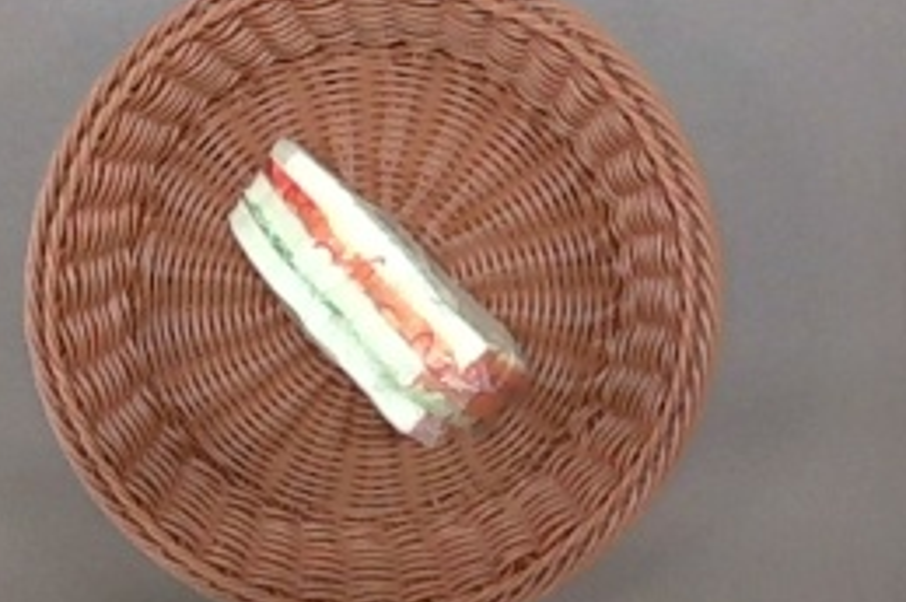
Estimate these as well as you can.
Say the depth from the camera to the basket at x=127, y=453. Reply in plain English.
The camera is 601 mm from the basket at x=127, y=453.
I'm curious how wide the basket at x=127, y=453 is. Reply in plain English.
The basket at x=127, y=453: about 293 mm.
